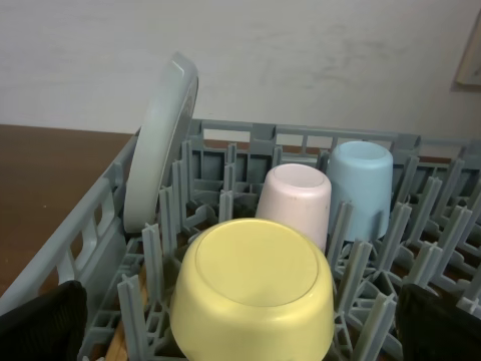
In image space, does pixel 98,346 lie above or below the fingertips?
Below.
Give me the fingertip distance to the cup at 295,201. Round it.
About 18 cm.
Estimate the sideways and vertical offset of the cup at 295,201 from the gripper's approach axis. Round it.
Right by 4 cm, down by 6 cm.
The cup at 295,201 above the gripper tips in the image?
Yes.
